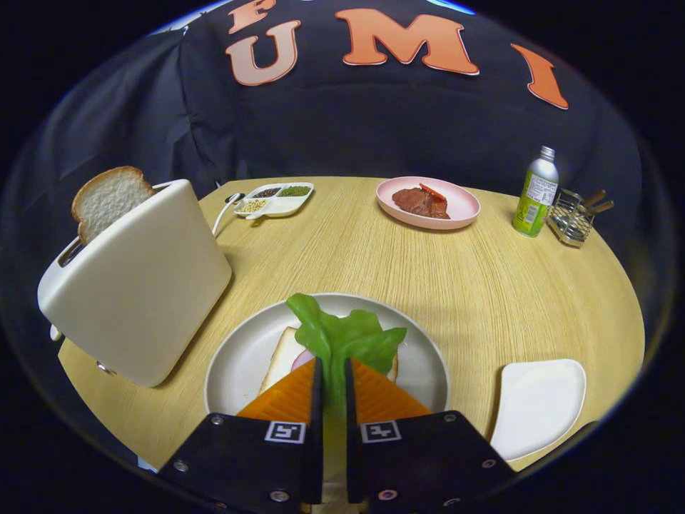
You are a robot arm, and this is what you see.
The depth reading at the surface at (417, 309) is 244 mm.
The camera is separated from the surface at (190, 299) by 211 mm.
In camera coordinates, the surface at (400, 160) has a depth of 623 mm.
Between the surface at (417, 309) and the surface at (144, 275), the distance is 279 mm.
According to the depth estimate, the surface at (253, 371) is 175 mm from the camera.
